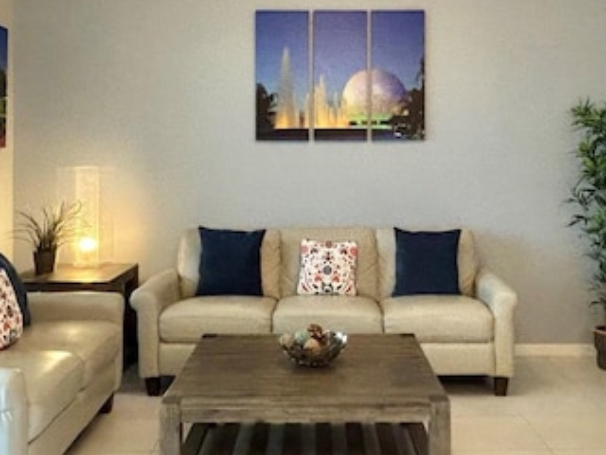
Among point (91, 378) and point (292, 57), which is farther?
point (292, 57)

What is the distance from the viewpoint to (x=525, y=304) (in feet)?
17.0

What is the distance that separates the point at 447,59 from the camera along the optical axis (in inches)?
198

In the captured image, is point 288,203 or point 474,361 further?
point 288,203

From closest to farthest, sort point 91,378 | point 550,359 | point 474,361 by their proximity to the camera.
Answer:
point 91,378
point 474,361
point 550,359

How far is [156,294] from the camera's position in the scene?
446 centimetres

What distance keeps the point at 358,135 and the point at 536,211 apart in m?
1.34

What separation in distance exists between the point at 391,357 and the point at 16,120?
10.6 ft

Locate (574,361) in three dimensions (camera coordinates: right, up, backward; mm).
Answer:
(1846, -896, -5083)

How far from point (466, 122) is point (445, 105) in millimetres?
187

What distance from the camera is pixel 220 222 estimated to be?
5.20 metres

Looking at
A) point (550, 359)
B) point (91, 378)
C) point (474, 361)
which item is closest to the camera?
point (91, 378)

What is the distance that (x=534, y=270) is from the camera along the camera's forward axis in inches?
203

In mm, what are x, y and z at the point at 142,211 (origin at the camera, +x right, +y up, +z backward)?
(-1103, 121, -5197)

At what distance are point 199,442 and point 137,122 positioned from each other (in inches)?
98.7

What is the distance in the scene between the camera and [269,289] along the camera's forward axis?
486 centimetres

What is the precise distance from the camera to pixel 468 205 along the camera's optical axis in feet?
16.8

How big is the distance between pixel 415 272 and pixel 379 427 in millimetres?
1331

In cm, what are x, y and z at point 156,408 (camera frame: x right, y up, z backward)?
(-80, -98, -425)

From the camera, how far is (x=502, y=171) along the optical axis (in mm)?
5093

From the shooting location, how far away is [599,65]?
5.02 metres

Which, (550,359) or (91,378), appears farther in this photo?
(550,359)

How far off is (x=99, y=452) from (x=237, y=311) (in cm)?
113
